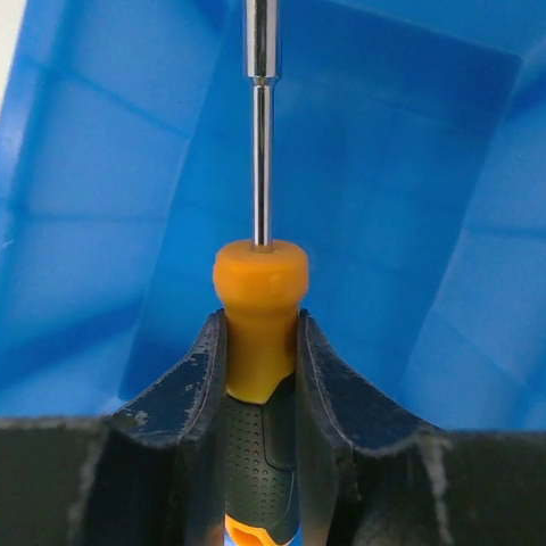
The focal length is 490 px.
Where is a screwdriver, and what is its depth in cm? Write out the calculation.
Position in the image: (261, 270)
Edge pixels: (213, 273), (307, 273)
Size in the image = 307 - 213 = 94 px
Actual size: about 2.5 cm
Depth = focal length * actual size / size in the image = 490 * 2.5 / 94 = 13.0 cm
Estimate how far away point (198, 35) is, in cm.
19.2
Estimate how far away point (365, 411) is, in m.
0.081
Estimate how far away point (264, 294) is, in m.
0.125
